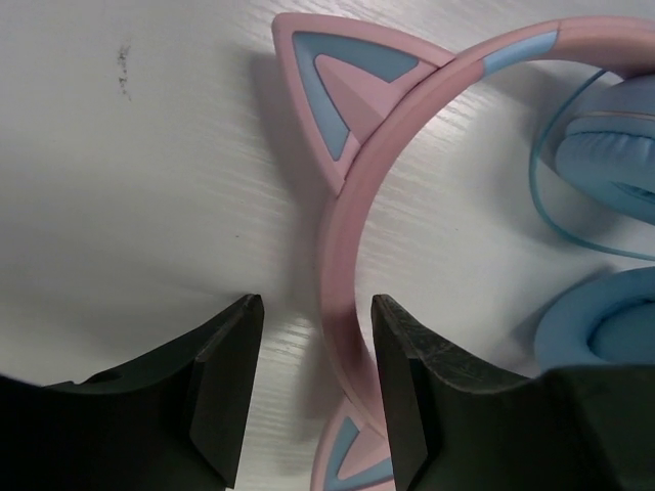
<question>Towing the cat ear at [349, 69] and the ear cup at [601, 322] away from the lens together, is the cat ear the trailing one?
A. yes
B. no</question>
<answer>A. yes</answer>
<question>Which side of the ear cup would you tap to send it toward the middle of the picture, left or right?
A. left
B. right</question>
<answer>B. right</answer>
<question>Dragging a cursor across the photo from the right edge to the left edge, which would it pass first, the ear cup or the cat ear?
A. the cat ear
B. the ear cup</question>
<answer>B. the ear cup</answer>
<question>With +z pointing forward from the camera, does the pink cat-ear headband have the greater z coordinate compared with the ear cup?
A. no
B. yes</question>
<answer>A. no</answer>
